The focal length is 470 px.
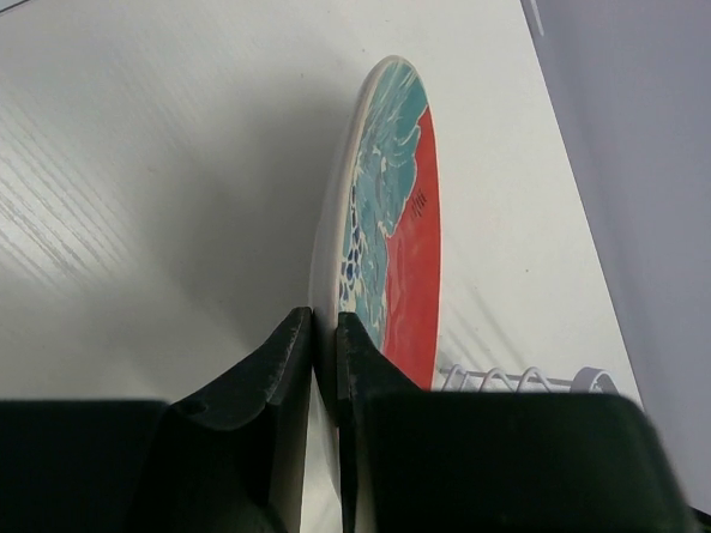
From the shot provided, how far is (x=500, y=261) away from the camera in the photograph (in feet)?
1.281

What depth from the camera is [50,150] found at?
176 mm

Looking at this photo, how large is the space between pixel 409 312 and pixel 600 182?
0.356 metres

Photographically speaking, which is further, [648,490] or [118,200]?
[118,200]

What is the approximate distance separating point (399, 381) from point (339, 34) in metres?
0.238

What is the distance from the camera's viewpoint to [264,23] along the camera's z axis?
23.5cm

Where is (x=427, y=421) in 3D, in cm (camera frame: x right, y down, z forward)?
(0.5, 1.1, 3.3)

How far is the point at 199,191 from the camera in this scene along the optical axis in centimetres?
21.6

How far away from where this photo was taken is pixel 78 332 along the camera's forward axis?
0.605 ft

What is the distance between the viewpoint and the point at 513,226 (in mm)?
402

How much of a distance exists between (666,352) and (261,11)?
2.086 ft

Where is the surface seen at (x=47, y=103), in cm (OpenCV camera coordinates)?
(-11.8, -6.3, 17.5)

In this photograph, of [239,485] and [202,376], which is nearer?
[239,485]

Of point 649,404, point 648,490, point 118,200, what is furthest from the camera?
point 649,404

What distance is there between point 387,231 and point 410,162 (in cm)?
3.9

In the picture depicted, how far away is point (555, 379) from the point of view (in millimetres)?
465

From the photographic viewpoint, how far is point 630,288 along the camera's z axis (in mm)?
576

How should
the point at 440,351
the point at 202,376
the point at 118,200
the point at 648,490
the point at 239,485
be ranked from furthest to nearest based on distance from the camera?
the point at 440,351
the point at 202,376
the point at 118,200
the point at 239,485
the point at 648,490

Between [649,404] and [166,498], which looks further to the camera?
[649,404]

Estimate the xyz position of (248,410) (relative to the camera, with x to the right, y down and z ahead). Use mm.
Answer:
(-16, 22, 72)

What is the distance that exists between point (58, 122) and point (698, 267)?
583mm

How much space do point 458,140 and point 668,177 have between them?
25.3cm

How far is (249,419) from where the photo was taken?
0.203 feet
